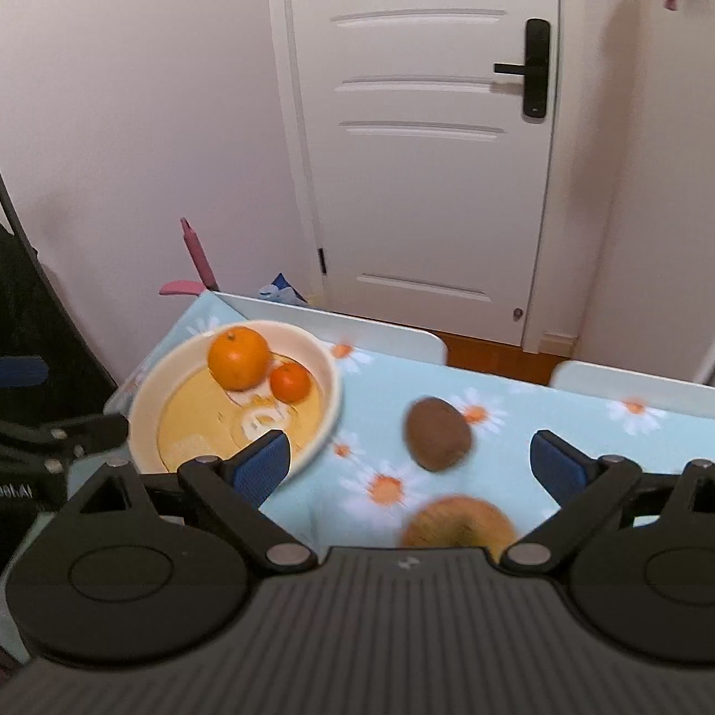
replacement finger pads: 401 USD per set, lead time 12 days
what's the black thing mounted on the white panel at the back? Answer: a door handle with lock plate
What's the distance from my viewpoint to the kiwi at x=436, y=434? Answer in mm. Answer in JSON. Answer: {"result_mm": 300}
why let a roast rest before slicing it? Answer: Resting helps the meat hold on to its juices when it's cut.
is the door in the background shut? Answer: Yes, the door looks closed.
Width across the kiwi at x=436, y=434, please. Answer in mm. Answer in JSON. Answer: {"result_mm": 51}
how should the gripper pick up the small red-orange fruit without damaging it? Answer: gently, with light grip force
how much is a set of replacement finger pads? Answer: 401 USD
